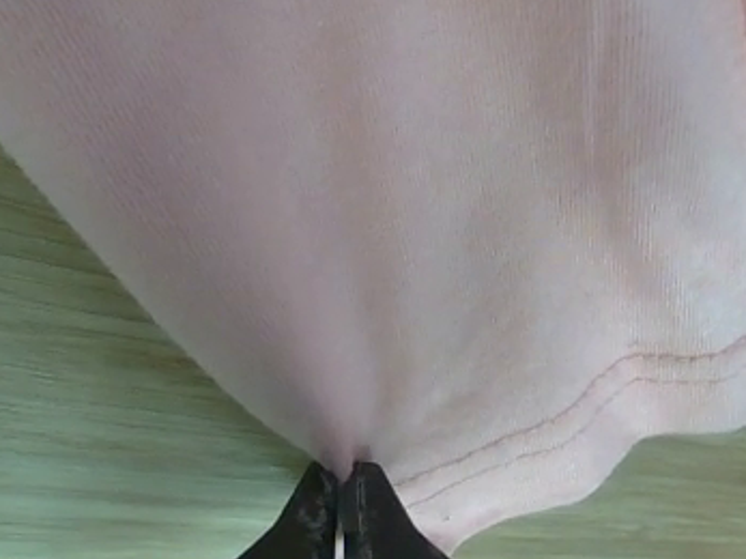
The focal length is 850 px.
Prompt: How much farther forward along the tool axis is the cloth at <510, 173> than the fingertips? No need to be exact. Tell me briefly.
Response: Estimated 0.02 metres.

Prompt: Relative to my gripper, is the cloth at <510, 173> on the left or the right? Tell me briefly.
Response: Right, I think.

